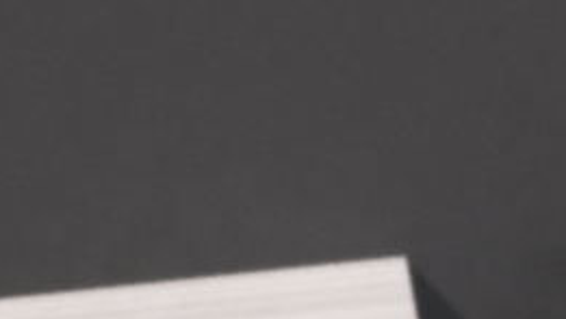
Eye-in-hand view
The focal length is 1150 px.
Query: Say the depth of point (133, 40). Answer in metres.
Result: 0.130m.
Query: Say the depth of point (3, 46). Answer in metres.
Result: 0.130m.
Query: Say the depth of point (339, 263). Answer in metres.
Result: 0.149m.
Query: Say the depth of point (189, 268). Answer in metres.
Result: 0.149m.
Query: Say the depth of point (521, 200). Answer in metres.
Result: 0.144m.
